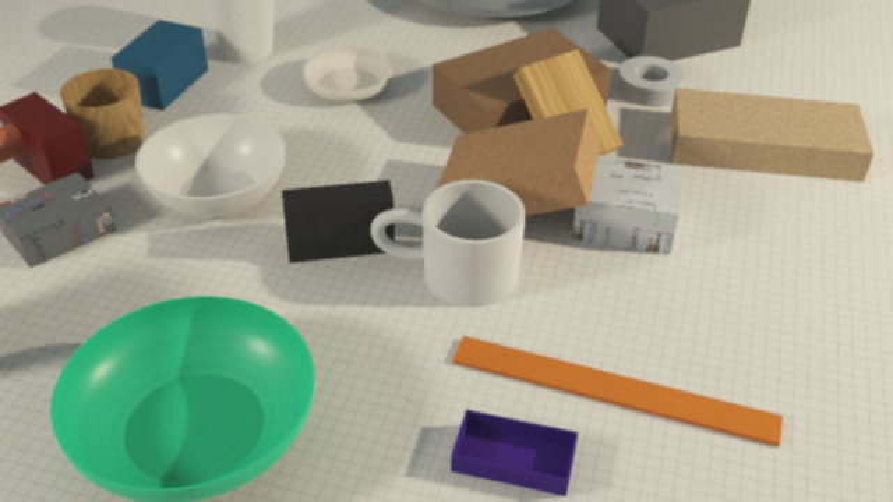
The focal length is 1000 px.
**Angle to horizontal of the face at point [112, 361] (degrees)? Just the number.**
50

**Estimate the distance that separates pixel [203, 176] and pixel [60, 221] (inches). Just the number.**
5.0

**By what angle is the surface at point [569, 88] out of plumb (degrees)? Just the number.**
52

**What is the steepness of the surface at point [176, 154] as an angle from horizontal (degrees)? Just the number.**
56

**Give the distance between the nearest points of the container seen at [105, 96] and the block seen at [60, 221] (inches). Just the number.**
2.0

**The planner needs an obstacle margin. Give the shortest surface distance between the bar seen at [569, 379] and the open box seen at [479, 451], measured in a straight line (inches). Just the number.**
1.7

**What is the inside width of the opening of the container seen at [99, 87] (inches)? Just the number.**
2.4

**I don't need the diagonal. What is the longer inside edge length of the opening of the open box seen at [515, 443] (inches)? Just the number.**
2.7

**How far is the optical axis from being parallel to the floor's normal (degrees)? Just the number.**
49

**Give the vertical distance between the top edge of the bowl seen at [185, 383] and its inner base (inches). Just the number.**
1.6

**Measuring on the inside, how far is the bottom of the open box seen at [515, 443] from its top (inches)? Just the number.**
0.5

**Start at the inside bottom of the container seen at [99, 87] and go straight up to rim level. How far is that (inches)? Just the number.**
2.1

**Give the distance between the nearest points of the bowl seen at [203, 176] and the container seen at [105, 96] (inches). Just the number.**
1.6

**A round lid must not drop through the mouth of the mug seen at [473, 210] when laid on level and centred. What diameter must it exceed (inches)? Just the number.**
2.6

